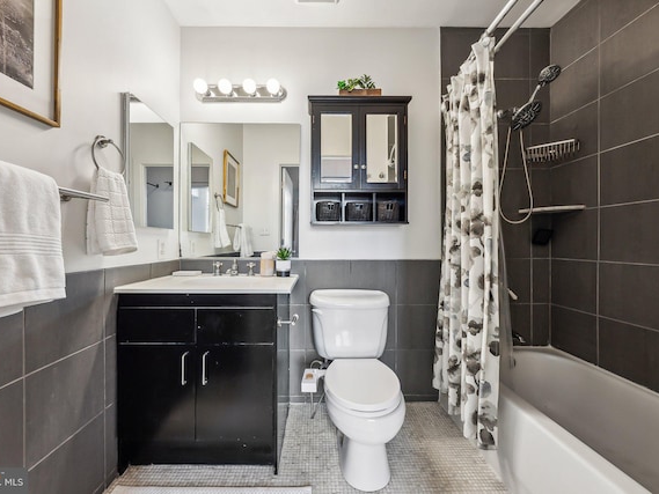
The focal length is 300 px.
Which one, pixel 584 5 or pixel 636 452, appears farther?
pixel 584 5

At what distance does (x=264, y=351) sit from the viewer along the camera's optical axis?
1.42 meters

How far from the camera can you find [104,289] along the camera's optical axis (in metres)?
1.32

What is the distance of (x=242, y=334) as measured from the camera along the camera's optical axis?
1.41 meters

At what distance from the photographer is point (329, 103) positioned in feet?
6.40

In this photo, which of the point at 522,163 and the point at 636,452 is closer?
the point at 636,452

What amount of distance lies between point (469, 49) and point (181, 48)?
1.99 metres

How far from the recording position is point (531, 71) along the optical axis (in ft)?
7.00

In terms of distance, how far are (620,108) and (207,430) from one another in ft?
8.59

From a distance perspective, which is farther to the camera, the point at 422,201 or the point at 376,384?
the point at 422,201

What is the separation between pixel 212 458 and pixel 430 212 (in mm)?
1929

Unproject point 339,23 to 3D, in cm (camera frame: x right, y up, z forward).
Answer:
(6, 152, 206)

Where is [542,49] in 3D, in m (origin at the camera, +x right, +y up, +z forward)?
(1.46, 1.36, 2.14)

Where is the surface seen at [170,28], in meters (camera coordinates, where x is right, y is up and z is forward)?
(-1.04, 1.42, 1.93)

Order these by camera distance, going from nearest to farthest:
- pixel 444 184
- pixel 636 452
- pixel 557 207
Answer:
pixel 636 452
pixel 557 207
pixel 444 184

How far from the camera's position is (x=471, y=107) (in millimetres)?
1519

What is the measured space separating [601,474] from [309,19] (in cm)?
263

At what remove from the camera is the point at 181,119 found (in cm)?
207

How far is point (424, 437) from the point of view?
178 cm

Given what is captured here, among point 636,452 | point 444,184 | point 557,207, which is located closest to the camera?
point 636,452

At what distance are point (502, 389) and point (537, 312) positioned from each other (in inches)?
35.4

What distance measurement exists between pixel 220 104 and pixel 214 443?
206 centimetres

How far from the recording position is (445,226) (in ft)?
6.17
